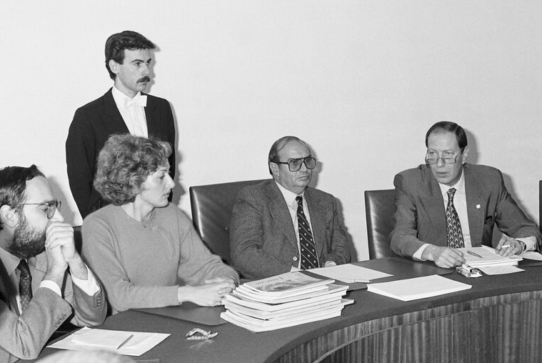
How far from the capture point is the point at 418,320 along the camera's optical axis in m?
2.34

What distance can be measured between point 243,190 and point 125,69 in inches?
37.2

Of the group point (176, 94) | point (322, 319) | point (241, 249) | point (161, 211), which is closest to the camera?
point (322, 319)

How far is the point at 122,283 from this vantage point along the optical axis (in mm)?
2452

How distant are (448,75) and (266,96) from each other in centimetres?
144

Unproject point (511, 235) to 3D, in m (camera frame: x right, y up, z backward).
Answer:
(1.15, -0.26, -3.39)

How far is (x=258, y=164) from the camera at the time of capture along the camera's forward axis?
4.64m

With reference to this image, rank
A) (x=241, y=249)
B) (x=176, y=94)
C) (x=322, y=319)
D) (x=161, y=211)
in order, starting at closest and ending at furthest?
1. (x=322, y=319)
2. (x=161, y=211)
3. (x=241, y=249)
4. (x=176, y=94)

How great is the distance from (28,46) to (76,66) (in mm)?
276

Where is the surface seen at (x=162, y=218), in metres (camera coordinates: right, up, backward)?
(-0.42, -0.14, -2.78)

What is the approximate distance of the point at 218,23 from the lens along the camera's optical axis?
14.5 feet

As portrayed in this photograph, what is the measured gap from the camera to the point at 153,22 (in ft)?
13.8

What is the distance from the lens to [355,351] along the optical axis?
2.00 m

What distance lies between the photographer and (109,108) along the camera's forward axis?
369cm

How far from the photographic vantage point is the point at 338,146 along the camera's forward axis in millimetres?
4898

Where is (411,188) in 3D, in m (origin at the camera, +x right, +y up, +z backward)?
(0.67, -0.03, -3.36)

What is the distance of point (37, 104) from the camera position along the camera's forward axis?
3954 mm

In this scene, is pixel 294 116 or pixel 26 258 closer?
pixel 26 258

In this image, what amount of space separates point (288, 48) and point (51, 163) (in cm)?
168

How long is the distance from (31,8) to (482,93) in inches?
125

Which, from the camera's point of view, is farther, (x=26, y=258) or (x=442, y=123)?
(x=442, y=123)

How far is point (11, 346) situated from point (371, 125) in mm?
3489

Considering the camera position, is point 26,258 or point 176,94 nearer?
point 26,258
